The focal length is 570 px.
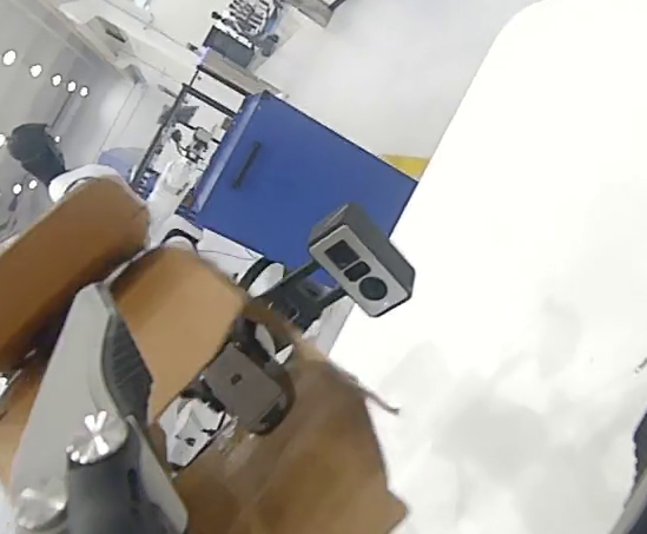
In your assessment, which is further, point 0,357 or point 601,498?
point 601,498

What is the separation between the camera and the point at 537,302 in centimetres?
46.8

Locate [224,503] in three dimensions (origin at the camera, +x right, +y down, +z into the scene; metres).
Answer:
(-0.034, 0.087, 0.213)

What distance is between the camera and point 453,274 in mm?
604

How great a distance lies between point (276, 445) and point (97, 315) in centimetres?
12.4

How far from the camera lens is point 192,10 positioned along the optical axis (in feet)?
20.52

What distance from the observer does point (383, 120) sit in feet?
10.89

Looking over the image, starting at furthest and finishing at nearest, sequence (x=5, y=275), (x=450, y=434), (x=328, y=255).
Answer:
(x=450, y=434)
(x=328, y=255)
(x=5, y=275)

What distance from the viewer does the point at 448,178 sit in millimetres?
716

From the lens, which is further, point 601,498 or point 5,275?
point 601,498

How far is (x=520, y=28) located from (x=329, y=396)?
0.69 meters

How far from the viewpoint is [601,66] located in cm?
53.7

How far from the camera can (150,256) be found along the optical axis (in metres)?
0.18

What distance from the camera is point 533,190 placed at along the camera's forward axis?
54.6 cm

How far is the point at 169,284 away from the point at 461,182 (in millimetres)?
568

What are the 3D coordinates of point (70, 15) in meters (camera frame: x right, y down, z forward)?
(-2.707, -2.735, 6.312)

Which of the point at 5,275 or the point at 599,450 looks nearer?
the point at 5,275

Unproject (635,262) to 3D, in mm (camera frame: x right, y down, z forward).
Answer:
(234, -3, 395)

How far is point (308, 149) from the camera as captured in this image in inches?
64.08

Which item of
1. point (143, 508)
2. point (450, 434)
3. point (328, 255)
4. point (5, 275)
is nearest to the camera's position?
point (143, 508)

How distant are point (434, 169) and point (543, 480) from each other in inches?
18.85

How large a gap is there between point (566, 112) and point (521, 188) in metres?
0.09

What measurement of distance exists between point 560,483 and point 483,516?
74 mm
